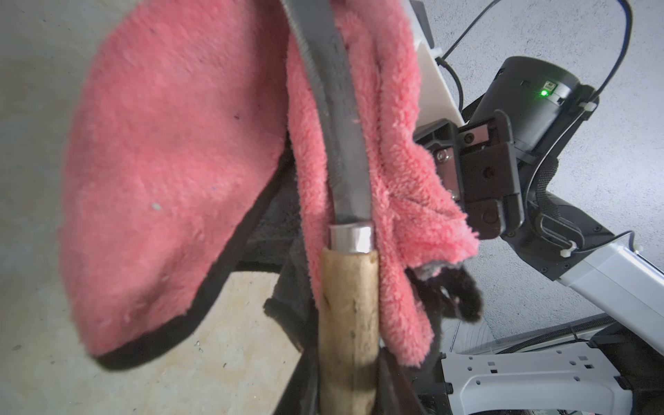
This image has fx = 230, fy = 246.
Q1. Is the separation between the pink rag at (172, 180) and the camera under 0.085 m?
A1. yes

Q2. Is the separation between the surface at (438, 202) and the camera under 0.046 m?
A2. no

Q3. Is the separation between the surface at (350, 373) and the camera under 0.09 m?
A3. yes

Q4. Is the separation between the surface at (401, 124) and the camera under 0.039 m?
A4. no

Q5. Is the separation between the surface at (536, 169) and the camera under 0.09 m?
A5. no

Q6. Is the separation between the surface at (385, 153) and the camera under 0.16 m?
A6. yes

